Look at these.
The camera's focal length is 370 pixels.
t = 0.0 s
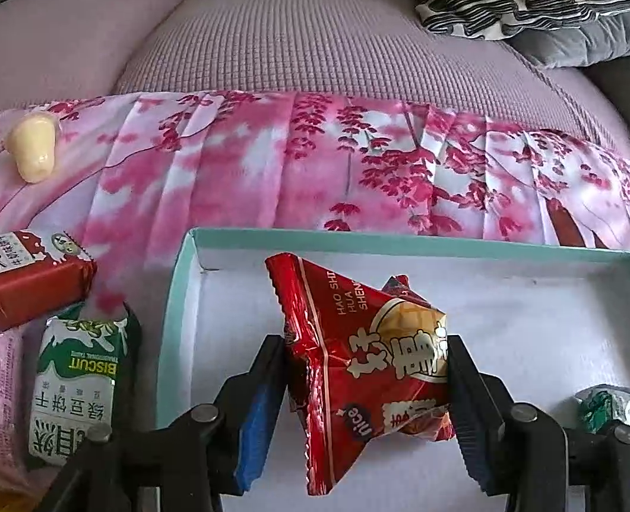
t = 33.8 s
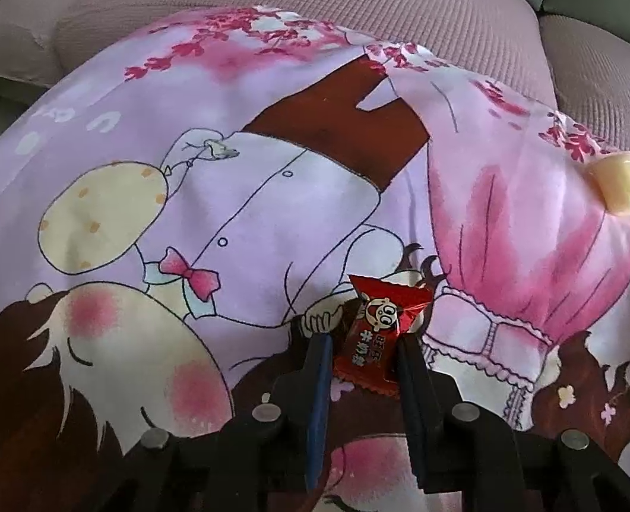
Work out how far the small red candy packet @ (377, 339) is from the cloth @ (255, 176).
About 3.6 inches
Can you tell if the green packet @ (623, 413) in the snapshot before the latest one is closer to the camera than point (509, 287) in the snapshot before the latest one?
Yep
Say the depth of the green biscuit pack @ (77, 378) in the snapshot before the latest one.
About 4.6 inches
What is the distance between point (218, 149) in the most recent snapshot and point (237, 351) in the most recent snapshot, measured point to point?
About 3.8 inches
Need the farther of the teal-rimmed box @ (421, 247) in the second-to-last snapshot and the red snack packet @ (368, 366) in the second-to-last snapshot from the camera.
The teal-rimmed box
